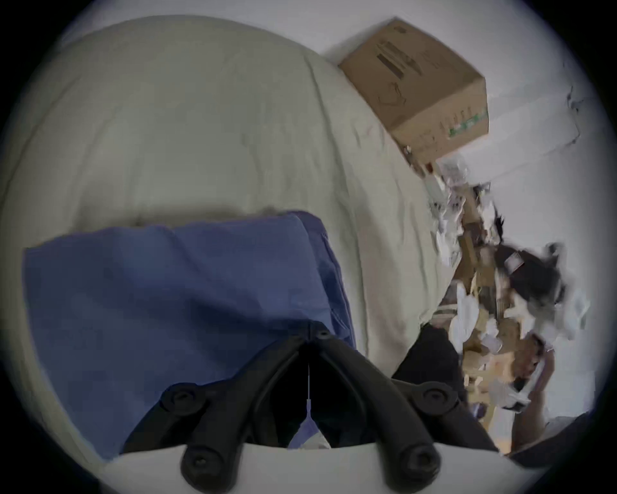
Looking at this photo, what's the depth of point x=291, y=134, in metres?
0.209 m

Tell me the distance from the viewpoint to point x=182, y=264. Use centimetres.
9.9 cm

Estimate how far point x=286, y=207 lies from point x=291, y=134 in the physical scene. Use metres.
0.117 m

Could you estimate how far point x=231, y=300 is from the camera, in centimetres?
11.5 cm

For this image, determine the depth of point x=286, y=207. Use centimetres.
17.0 cm

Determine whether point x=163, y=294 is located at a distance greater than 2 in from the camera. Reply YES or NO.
YES

